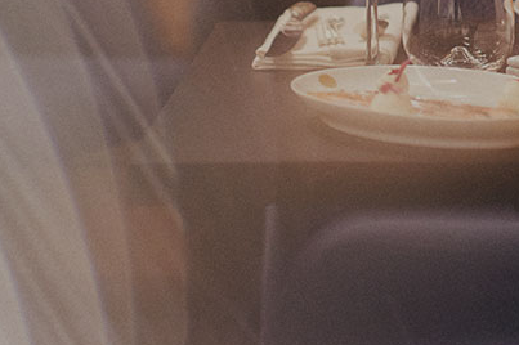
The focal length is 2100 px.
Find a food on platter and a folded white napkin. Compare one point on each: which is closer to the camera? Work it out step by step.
Food on platter: at (452, 110), depth ≈ 136.7 cm
Folded white napkin: at (335, 52), depth ≈ 154.9 cm
Comparison: 136.7 < 154.9
Answer: food on platter
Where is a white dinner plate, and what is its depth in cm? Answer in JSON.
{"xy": [429, 124], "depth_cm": 133.6}
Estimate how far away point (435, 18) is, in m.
1.453
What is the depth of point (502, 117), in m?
1.324
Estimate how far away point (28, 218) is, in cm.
206.5
